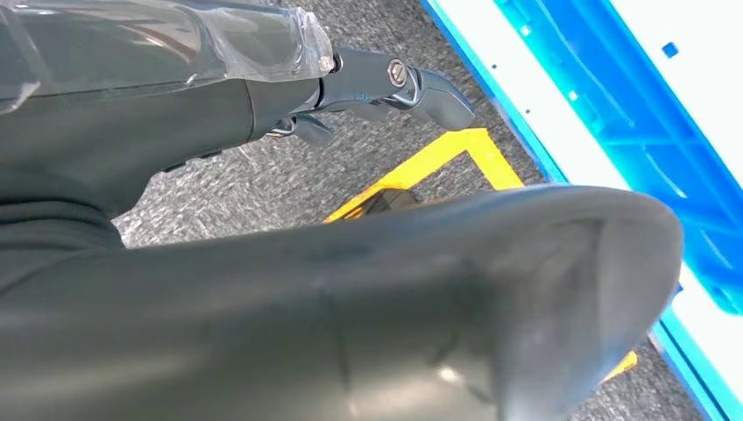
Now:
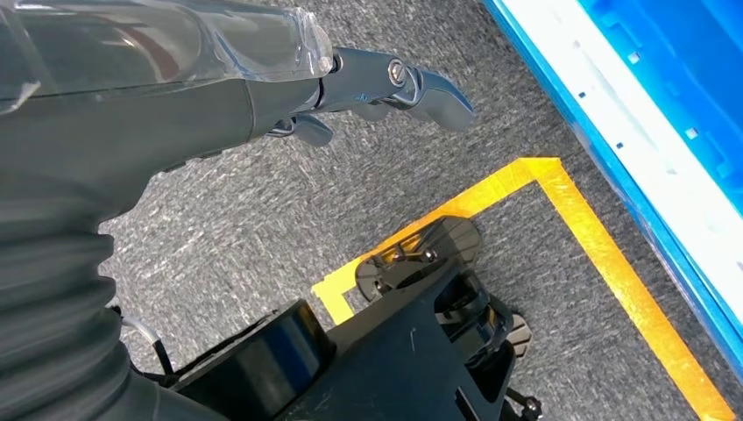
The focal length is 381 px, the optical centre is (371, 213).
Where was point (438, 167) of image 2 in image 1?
[376, 142]
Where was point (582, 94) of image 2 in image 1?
[494, 66]
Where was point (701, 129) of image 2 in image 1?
[580, 92]
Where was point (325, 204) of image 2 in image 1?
[267, 185]
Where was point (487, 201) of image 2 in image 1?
[423, 172]
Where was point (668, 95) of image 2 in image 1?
[554, 62]
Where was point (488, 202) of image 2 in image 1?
[424, 173]
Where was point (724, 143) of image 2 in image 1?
[597, 103]
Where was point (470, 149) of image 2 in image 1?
[404, 123]
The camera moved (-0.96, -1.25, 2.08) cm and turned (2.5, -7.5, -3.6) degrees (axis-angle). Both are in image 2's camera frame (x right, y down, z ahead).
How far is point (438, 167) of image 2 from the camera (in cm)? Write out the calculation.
Same point in image 1: (376, 142)
Lens distortion: small
With the camera's turn undone = (376, 142) rotated by (-2.5, 7.5, 3.6) degrees = (430, 160)
Disparity in x = 430 - 438 = -8 px, too small to triangulate
Depth ≈ 57.3 cm
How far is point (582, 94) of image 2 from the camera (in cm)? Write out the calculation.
Same point in image 1: (494, 66)
Lens distortion: small
With the camera's turn undone = (494, 66) rotated by (-2.5, 7.5, 3.6) degrees = (558, 87)
Disparity in x = 558 - 582 = -24 px
Pixels from centre = 558 - 371 = 187 px
Depth = (focal length × move right - pixels from centre × move ahead) / disparity = (381 × (-0.96) - 187 × 2.08) / (-24) = (-365.76 - 388.96) / (-24) = -754.72 / (-24) = 31.4 cm
